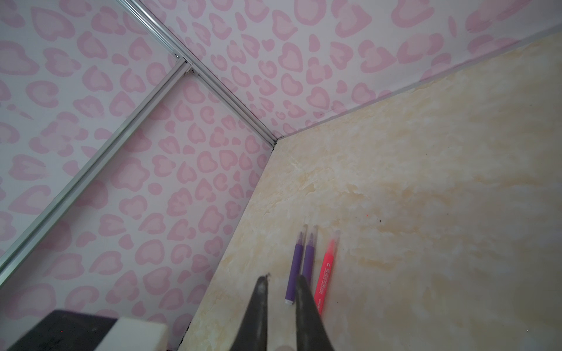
[request] Can you tell me whether the pink pen at pixel column 325, row 273 or pixel column 206, row 217 is closer to the camera?
Options: pixel column 206, row 217 | the pink pen at pixel column 325, row 273
[reply] the pink pen at pixel column 325, row 273
[request] What's the range from the camera to pixel column 462, row 202?
Options: 61 centimeters | 39 centimeters | 25 centimeters | 96 centimeters
[reply] 25 centimeters
[request] Can you estimate how far the pink pen at pixel column 325, row 273 is from pixel column 307, row 325?
Options: 11 centimeters | 28 centimeters | 17 centimeters | 7 centimeters
[reply] 28 centimeters
[request] Tell me the distance from the viewpoint to pixel column 307, row 325.
Options: 6 centimeters | 4 centimeters | 2 centimeters
[reply] 6 centimeters
[request] Camera distance of pixel column 386, row 156?
Options: 8 centimeters | 37 centimeters | 17 centimeters | 80 centimeters
[reply] 37 centimeters
[request] Give the depth of pixel column 431, row 247 relative to the camera.
Options: 44 centimeters | 14 centimeters | 25 centimeters
[reply] 25 centimeters
